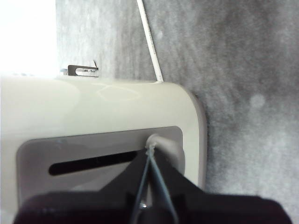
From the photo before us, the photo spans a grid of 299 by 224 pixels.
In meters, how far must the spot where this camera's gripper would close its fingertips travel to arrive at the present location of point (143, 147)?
0.01

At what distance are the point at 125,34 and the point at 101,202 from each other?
0.31 metres

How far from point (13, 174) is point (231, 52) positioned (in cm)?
17.3

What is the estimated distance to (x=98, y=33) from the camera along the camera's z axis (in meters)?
0.41

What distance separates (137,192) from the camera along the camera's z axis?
8.0cm

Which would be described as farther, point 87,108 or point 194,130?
point 194,130

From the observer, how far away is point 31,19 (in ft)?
2.58

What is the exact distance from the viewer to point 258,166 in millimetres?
164

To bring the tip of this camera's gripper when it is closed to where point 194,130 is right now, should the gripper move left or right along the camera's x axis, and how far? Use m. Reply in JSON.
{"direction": "right", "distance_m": 0.034}

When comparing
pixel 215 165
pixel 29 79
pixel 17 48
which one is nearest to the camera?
pixel 29 79

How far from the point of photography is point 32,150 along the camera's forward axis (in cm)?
10.8

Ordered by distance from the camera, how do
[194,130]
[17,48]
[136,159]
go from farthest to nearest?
[17,48] > [194,130] > [136,159]

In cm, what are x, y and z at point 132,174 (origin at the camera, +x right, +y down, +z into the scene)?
(-0.9, 2.8, 9.3)

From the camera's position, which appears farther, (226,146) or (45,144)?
(226,146)

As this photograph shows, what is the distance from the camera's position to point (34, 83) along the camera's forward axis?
0.13 m

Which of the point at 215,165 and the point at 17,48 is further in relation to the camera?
the point at 17,48

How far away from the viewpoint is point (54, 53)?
2.465ft

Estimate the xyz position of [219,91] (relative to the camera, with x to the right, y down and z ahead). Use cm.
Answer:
(5.9, -1.8, 18.9)

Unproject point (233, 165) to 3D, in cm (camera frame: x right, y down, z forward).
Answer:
(6.9, 4.6, 18.1)

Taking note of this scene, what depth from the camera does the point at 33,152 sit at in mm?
109

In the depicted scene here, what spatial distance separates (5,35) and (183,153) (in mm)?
861

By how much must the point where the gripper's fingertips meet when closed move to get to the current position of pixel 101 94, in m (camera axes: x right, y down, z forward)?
(-0.035, -0.037, 0.010)

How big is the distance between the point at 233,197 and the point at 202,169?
131 millimetres

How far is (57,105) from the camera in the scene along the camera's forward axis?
0.12m

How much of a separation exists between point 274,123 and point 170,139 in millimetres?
76

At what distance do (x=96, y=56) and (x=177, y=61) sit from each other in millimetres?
247

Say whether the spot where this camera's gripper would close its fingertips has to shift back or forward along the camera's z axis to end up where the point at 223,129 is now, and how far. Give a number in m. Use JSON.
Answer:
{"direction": "forward", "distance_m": 0.054}
